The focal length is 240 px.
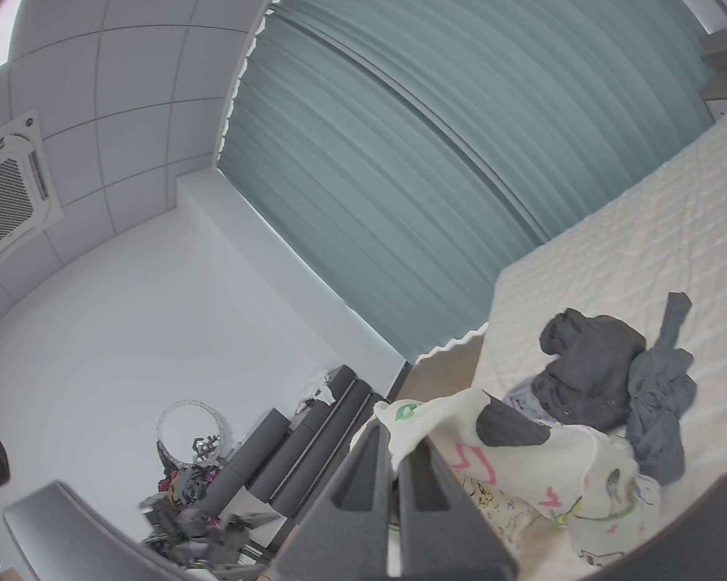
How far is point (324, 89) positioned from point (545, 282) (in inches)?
67.47

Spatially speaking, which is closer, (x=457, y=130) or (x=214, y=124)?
(x=457, y=130)

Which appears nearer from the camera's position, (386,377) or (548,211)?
(548,211)

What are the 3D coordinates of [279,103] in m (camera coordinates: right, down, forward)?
(-0.673, -1.418, 1.529)

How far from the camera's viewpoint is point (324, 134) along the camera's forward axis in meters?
1.51

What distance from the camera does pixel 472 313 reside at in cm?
169.9

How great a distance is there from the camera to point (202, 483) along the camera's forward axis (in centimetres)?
112.1

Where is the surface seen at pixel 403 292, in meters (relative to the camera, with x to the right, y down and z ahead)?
(0.319, 0.019, 1.914)

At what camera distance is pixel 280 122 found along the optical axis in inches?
63.67

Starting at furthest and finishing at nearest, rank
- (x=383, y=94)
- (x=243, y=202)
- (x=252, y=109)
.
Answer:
(x=243, y=202), (x=252, y=109), (x=383, y=94)

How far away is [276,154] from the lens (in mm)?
1795

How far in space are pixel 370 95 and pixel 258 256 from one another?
1543mm

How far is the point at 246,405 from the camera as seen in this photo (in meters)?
1.73

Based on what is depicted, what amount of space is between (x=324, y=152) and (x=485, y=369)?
1672 millimetres

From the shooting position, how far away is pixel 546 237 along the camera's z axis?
113.3 centimetres

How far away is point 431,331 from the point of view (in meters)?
1.99

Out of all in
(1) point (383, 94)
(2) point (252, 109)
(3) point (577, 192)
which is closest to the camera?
(3) point (577, 192)

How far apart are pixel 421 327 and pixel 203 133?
8.854ft

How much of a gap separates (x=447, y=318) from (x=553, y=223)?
3.400ft

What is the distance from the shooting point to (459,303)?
5.620 ft

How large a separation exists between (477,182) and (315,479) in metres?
2.18

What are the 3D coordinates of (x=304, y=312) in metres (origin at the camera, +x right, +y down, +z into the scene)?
(-0.500, 0.182, 2.039)

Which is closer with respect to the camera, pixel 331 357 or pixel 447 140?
pixel 447 140
